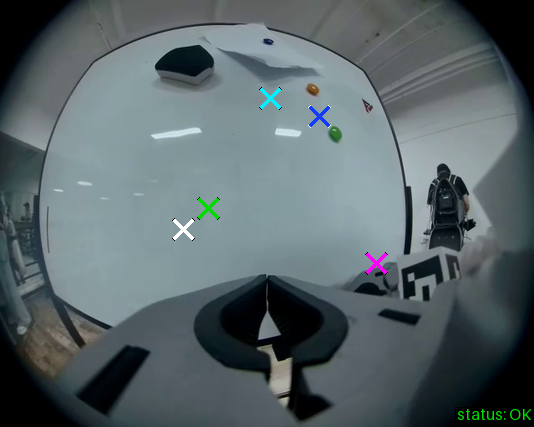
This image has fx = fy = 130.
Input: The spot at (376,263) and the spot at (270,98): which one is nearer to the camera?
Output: spot at (270,98)
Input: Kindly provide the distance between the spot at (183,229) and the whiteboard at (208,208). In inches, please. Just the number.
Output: 1.8
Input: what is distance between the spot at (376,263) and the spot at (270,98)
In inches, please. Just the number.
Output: 17.3
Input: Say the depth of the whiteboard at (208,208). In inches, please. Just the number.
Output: 6.4
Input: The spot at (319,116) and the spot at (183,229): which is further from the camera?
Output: spot at (319,116)
